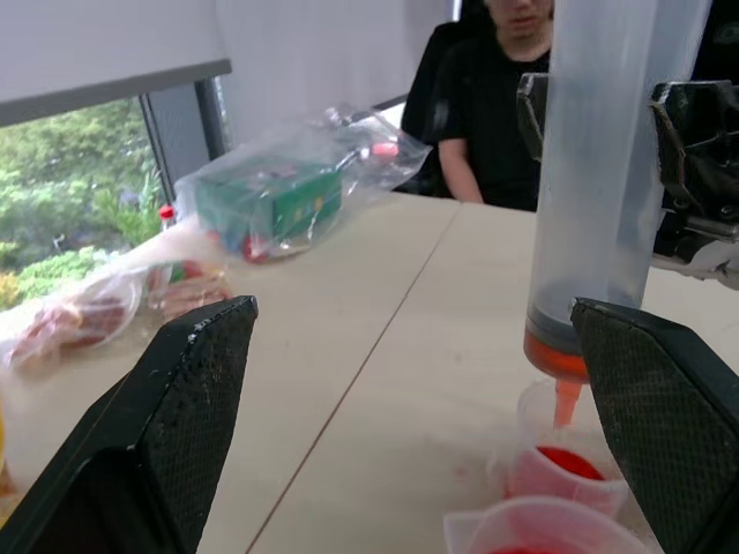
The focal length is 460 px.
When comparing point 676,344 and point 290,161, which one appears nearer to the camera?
point 676,344

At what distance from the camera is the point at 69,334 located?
1.364 ft

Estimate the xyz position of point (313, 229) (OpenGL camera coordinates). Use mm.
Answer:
(-76, 67, -611)

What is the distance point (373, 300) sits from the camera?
19.74 inches

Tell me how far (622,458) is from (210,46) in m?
1.008

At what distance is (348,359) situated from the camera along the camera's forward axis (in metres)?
0.422

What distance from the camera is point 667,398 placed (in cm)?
6.9

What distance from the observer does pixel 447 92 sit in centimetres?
110.8

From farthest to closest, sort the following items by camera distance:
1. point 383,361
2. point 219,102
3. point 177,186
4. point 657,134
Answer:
point 219,102 → point 177,186 → point 383,361 → point 657,134

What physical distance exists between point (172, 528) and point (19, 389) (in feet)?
1.402

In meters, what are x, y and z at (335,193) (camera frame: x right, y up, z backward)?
(-0.048, 0.118, -0.627)

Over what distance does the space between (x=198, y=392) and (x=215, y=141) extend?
39.46 inches

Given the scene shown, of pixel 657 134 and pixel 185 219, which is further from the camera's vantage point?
pixel 185 219

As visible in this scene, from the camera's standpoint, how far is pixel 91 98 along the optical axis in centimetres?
73.2

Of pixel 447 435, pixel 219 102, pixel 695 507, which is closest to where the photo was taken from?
pixel 695 507

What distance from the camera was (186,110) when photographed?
944mm

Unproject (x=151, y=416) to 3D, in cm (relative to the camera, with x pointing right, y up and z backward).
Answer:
(-2.8, -1.8, -5.9)

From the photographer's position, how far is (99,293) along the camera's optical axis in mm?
449

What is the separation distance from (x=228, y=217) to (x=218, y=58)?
1.733 feet

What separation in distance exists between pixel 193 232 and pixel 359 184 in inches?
9.63

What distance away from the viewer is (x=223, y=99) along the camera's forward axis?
0.948 meters

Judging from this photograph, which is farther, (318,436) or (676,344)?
(318,436)

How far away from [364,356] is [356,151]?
358mm
